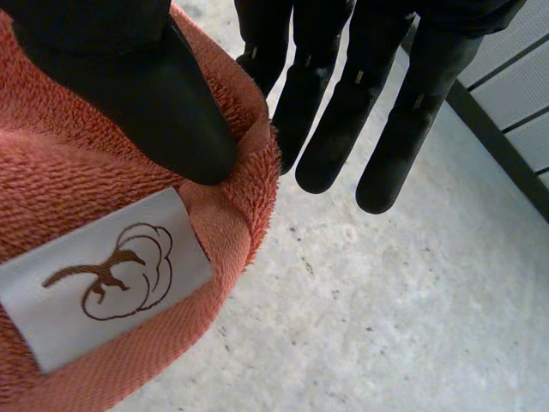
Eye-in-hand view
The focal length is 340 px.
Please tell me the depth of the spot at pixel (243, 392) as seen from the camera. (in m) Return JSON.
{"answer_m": 0.506}

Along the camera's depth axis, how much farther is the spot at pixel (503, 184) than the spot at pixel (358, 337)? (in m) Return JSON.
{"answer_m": 0.549}

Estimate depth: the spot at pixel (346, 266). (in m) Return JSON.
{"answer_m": 0.701}

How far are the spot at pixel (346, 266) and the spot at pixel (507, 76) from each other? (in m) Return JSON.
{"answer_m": 0.922}

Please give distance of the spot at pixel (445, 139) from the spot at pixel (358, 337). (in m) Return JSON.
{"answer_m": 0.783}

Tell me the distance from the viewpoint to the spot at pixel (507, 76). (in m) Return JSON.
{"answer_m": 1.103}

